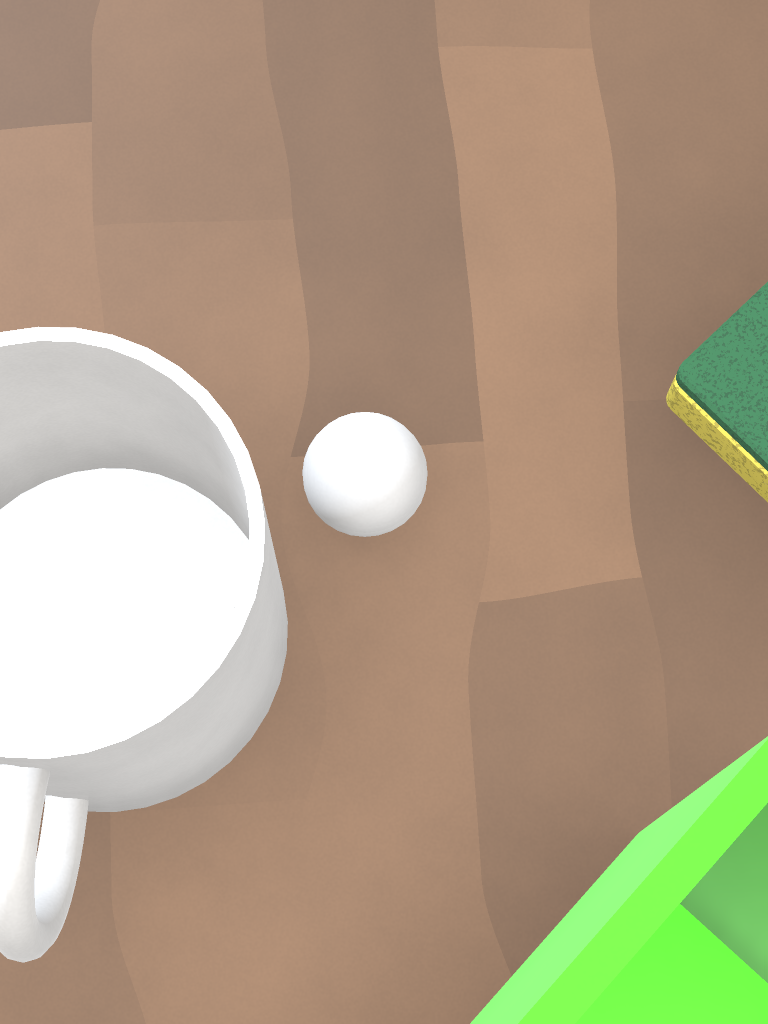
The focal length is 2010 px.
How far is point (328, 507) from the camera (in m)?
0.472
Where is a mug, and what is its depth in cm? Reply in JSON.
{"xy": [118, 603], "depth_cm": 48.4}
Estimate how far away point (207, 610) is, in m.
0.484
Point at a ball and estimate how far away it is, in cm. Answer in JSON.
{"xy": [365, 474], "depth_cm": 46.6}
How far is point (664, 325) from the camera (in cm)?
50.6
